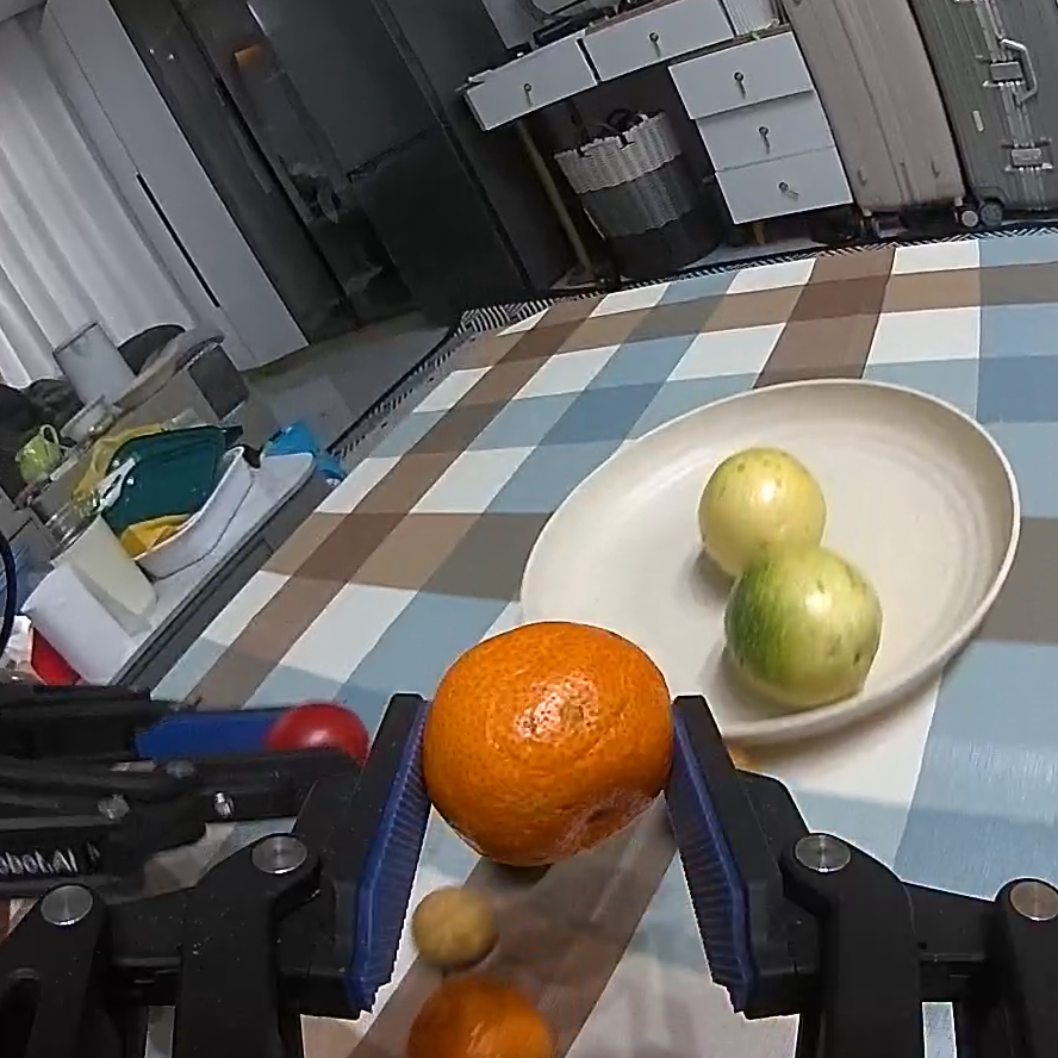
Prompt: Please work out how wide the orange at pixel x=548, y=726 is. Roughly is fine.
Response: about 4cm

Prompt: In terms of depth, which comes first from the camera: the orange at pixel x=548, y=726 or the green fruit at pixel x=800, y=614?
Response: the orange

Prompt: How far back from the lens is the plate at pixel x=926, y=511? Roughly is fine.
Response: about 26cm

